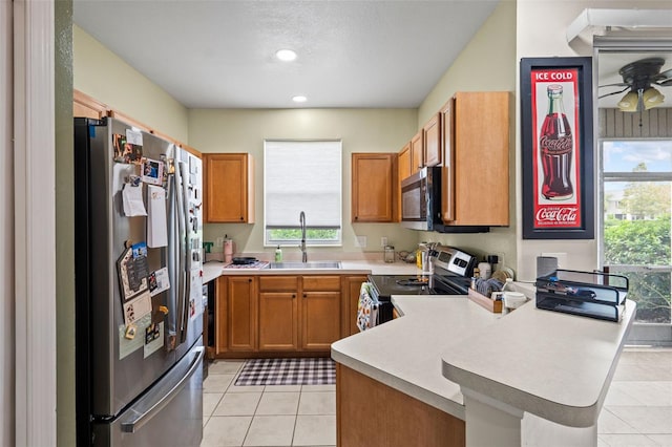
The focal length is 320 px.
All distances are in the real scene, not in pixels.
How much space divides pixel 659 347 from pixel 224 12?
438 centimetres

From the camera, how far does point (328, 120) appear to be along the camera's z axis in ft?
12.5

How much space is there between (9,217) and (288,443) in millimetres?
1904

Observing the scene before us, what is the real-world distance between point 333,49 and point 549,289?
2204mm

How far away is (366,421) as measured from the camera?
112 cm

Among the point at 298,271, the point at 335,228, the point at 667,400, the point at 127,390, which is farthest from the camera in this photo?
the point at 335,228

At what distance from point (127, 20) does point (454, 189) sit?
2.39m

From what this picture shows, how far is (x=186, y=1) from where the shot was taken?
198cm

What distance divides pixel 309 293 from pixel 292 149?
1714mm

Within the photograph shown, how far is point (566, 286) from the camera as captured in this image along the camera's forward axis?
47.5 inches

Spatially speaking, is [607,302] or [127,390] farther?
[127,390]

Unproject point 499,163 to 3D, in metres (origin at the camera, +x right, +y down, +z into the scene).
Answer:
(0.94, -0.35, 1.86)

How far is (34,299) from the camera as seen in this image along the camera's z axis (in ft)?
2.44

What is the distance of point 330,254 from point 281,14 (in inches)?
97.0

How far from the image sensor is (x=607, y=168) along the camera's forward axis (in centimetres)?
310

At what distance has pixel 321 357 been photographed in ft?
10.6

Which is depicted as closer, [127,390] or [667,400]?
[127,390]

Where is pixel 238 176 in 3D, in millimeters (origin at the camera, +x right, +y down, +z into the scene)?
(-1056, -508, 3527)

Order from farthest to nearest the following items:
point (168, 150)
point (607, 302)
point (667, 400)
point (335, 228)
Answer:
point (335, 228) → point (667, 400) → point (168, 150) → point (607, 302)

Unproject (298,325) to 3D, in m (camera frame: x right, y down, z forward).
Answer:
(-0.36, 0.99, 3.14)

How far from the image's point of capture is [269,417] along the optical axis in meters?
2.26

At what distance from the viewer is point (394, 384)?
1006mm

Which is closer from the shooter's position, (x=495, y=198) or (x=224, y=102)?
(x=495, y=198)
